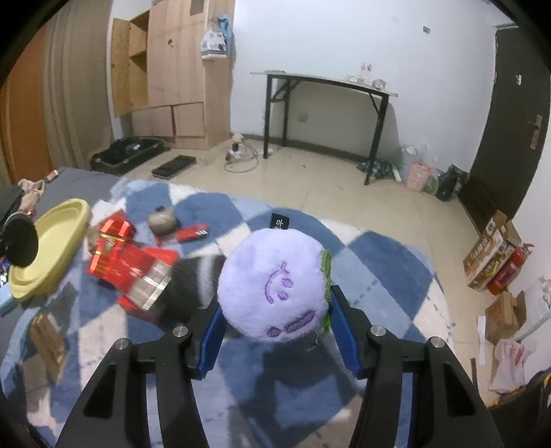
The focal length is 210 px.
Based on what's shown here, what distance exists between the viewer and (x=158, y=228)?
0.290m

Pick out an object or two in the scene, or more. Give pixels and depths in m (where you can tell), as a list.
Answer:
- boxes (127, 265): 0.201 m
- tray (59, 238)
- twine ball (161, 222): 0.291 m

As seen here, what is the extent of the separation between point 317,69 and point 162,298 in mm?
2019

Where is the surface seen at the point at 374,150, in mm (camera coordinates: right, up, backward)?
(698, 643, -1358)

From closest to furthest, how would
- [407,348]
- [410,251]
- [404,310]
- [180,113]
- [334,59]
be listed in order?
1. [407,348]
2. [404,310]
3. [410,251]
4. [334,59]
5. [180,113]

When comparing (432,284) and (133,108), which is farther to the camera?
(133,108)

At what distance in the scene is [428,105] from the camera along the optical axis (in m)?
1.257

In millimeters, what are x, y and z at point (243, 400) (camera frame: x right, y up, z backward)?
(-31, -144, -153)

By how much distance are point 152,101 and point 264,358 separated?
2.422 m

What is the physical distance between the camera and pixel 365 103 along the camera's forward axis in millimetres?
1492

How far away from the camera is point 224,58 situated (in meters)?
1.432

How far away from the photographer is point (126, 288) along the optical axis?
184 mm

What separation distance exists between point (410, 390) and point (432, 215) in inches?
64.16

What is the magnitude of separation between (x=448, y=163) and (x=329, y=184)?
1.273m

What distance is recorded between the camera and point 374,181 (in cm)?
162.2

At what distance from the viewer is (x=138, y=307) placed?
18.5 cm

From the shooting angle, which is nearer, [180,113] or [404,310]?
[404,310]

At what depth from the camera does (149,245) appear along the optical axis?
29.1 cm
